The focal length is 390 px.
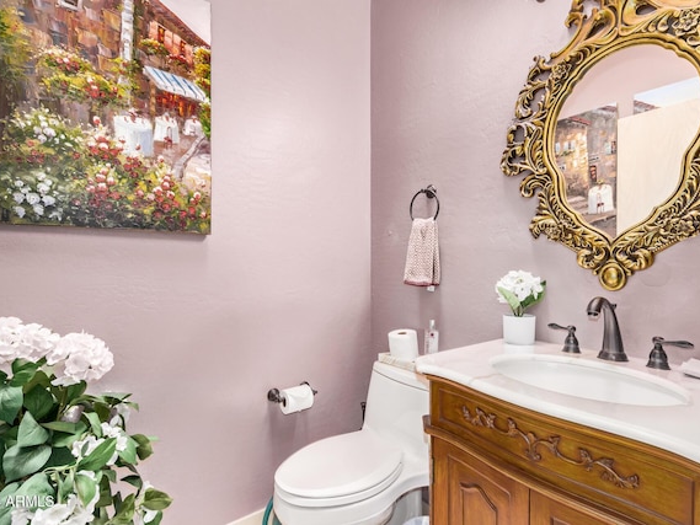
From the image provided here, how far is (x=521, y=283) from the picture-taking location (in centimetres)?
140

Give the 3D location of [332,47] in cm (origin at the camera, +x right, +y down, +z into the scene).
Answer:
(-9, -113, 205)

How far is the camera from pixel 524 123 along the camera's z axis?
4.89ft

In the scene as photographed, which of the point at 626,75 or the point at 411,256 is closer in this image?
the point at 626,75

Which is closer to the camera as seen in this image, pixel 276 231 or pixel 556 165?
pixel 556 165

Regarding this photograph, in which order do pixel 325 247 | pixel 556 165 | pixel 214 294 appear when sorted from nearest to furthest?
pixel 556 165 → pixel 214 294 → pixel 325 247

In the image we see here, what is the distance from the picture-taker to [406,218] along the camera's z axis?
2.00 meters

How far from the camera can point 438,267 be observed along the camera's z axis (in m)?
1.78

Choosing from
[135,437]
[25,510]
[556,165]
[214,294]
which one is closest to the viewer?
[25,510]

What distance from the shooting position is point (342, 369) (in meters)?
2.11

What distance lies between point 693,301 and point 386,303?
1.30 meters

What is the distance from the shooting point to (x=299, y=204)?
1.94 metres

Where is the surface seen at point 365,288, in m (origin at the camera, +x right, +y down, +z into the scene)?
(0.09, 0.15, 2.20)

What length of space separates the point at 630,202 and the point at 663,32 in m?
0.51

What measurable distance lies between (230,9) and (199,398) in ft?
5.56

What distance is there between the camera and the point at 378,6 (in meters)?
2.15

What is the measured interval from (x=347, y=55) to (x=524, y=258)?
1.44m

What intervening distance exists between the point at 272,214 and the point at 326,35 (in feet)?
3.28

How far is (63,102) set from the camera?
1337mm

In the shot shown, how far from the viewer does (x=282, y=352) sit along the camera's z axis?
1.90m

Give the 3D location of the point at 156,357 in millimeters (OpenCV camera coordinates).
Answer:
(-767, 377, 1568)

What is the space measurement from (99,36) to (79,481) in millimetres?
1428

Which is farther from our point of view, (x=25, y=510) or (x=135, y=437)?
(x=135, y=437)
